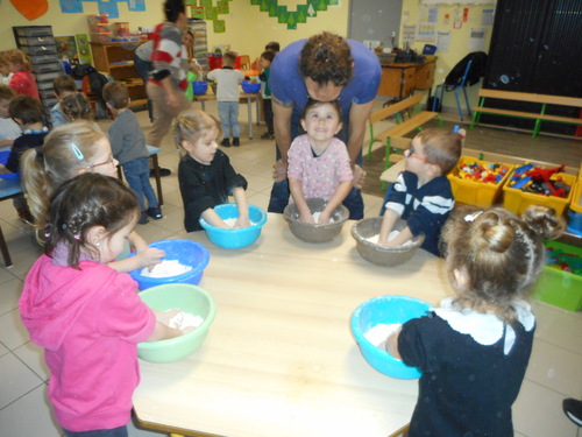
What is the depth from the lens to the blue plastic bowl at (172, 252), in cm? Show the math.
Edge pixels: (130, 272), (207, 264)
Physical size across the view: about 28.5 cm
Size in pixels = sqrt((207 - 130)^2 + (272 - 264)^2) = 77 px
Focal length: about 410 px
Distance from the camera = focal length * physical size / size in pixels = 410 * 28.5 / 77 = 151.8 cm
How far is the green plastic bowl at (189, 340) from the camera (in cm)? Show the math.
Edge pixels: (175, 283), (175, 361)
Physical size across the view: about 22.4 cm
Size in pixels = 361 - 283 = 78 px
Distance from the camera = focal length * physical size / size in pixels = 410 * 22.4 / 78 = 117.7 cm
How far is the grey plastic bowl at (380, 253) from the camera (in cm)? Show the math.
Edge pixels: (350, 233), (423, 240)
Physical size across the view: about 25.8 cm
Size in pixels = sqrt((423 - 350)^2 + (240 - 233)^2) = 73 px
Distance from the camera = focal length * physical size / size in pixels = 410 * 25.8 / 73 = 144.9 cm
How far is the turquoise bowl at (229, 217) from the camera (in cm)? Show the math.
Edge pixels: (199, 220), (267, 220)
Physical size across the view: about 26.0 cm
Size in pixels = 267 - 199 = 68 px
Distance from the camera = focal length * physical size / size in pixels = 410 * 26.0 / 68 = 156.8 cm
